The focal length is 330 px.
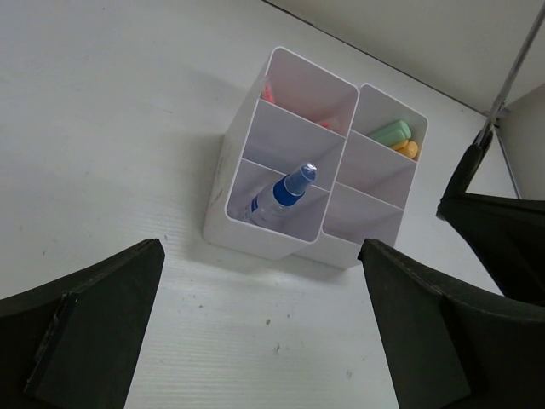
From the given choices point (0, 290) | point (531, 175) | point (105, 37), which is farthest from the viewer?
point (531, 175)

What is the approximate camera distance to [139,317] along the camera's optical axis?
0.12 m

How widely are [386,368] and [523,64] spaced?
655 millimetres

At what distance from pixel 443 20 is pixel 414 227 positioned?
1.222 ft

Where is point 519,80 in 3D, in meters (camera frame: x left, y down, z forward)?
(-0.513, -0.270, 0.690)

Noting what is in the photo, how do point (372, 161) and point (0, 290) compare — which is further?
point (372, 161)

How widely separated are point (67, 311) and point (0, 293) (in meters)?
0.23

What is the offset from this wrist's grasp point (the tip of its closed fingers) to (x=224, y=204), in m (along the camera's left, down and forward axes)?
(0.036, -0.021, 0.129)

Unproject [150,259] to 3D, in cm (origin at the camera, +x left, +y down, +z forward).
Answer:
(5.1, 2.0, 13.6)

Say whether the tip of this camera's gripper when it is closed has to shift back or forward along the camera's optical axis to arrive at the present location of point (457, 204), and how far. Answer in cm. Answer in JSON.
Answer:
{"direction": "forward", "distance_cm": 6.4}

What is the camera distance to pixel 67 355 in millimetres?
83

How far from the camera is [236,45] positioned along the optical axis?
46.0cm

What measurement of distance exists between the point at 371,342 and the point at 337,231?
5.28 inches

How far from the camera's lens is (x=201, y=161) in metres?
0.37

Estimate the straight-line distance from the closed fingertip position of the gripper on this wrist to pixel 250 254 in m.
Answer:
0.21

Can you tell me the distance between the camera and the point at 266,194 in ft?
0.94

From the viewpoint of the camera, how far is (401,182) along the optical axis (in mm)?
369

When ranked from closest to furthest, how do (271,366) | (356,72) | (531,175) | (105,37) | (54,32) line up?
(271,366), (54,32), (105,37), (356,72), (531,175)

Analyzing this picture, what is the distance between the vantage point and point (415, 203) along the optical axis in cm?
51.6

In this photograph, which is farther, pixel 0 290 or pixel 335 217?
pixel 335 217

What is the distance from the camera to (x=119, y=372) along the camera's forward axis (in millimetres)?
109

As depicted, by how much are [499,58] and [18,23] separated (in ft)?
2.51

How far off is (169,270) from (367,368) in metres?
0.24

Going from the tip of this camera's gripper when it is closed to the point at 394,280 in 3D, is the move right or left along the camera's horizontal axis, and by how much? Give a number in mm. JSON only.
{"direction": "right", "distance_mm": 46}

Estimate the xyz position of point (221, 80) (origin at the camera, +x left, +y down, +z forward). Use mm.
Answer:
(68, -165, 425)

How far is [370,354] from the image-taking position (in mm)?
375
